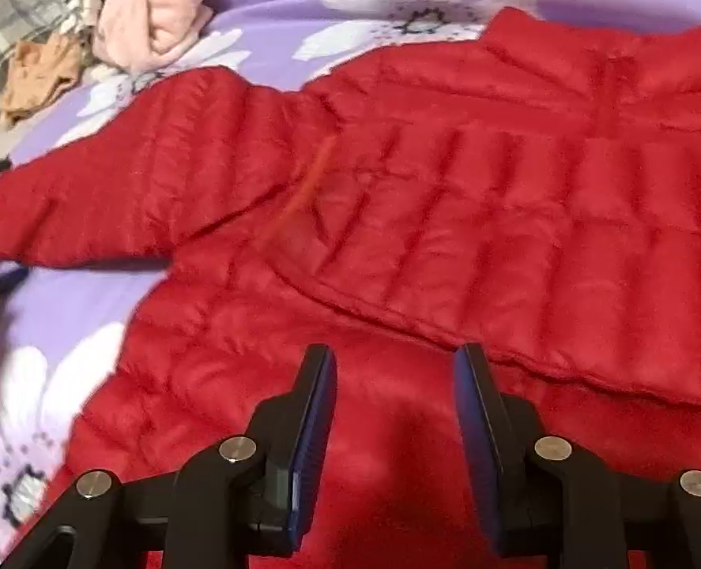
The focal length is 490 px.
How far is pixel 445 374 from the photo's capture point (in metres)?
0.18

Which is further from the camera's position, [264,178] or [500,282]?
[264,178]

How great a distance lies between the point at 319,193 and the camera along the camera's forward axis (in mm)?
249

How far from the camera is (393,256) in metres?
0.21

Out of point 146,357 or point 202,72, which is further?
point 202,72

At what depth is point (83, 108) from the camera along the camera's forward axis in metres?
0.54

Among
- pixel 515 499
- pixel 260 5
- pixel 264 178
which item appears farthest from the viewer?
pixel 260 5

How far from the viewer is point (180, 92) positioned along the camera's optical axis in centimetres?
31.8

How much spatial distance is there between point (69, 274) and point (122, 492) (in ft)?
1.08

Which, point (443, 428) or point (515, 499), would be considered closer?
point (515, 499)

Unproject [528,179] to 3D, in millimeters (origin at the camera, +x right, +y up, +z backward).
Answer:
(85, 50, -219)

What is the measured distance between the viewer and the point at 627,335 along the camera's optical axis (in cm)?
15.7

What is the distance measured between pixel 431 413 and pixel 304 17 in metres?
0.47

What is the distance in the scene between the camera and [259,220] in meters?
0.27

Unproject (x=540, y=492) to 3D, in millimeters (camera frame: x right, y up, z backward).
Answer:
(30, -35, -71)

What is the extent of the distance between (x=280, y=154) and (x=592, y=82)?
0.20 m

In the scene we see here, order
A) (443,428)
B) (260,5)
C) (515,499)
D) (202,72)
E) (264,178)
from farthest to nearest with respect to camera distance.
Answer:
(260,5) > (202,72) > (264,178) > (443,428) > (515,499)

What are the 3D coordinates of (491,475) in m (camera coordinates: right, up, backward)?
(0.023, -0.033, -0.076)

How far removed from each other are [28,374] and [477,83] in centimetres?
37.0

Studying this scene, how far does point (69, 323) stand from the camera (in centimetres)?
30.9

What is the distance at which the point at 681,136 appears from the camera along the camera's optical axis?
22.2 cm

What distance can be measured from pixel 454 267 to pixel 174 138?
210mm

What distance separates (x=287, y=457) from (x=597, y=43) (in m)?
0.34
